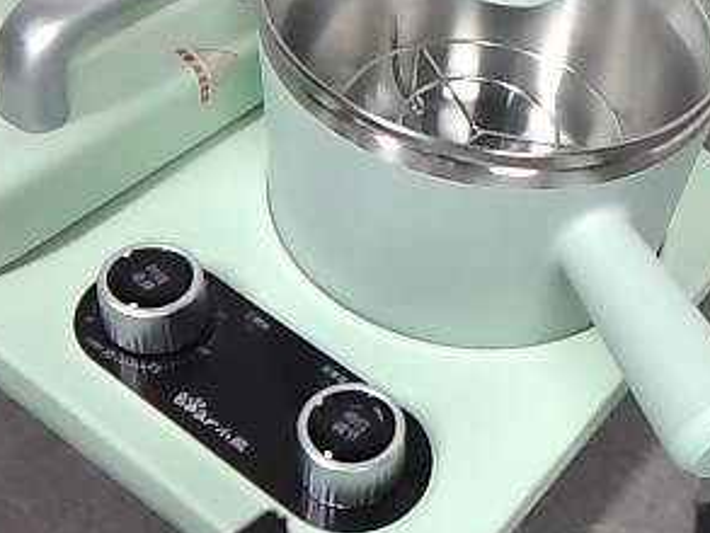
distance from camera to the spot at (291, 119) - 34.6 centimetres
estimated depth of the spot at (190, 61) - 41.4 centimetres
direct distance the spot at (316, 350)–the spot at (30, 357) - 9.0 centimetres
